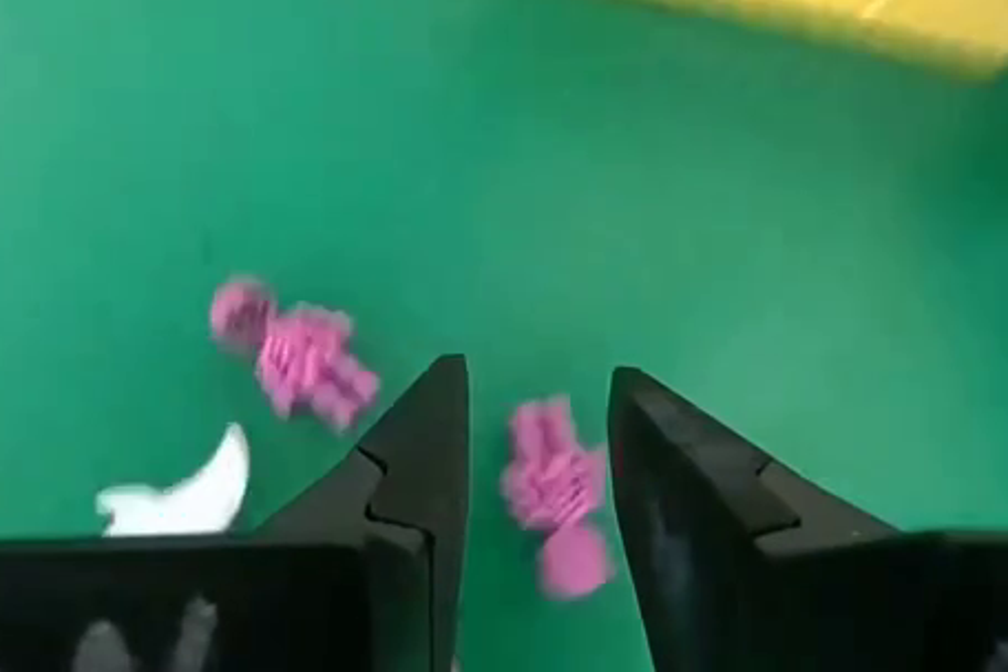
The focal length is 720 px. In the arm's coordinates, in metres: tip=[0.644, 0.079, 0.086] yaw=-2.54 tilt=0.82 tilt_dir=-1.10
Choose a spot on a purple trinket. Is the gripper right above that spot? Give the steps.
Purple trinket: at (555, 507)
Spot straight below the gripper: (495, 453)
Error right in the image ≈ 0.011 m
Error up in the image ≈ -0.012 m
Image right, in the arm's axes = (cos(yaw), sin(yaw)) = (cos(-2.54), sin(-2.54)) = (-0.824, -0.566)
Image up, in the arm's axes = (-sin(yaw), cos(yaw)) = (0.566, -0.824)
Move = error right × image right + error up × image up = 0.011 × (-0.824, -0.566) + (-0.012) × (0.566, -0.824) = (-0.016, 0.004) m
Goal = tip + move = (0.644, 0.079) + (-0.016, 0.004) = (0.628, 0.083) m
Length of the move = √((-0.016)² + 0.004²) = 0.016 m
Lined up (within 0.02 m)? 0.016 < 0.02, so yes
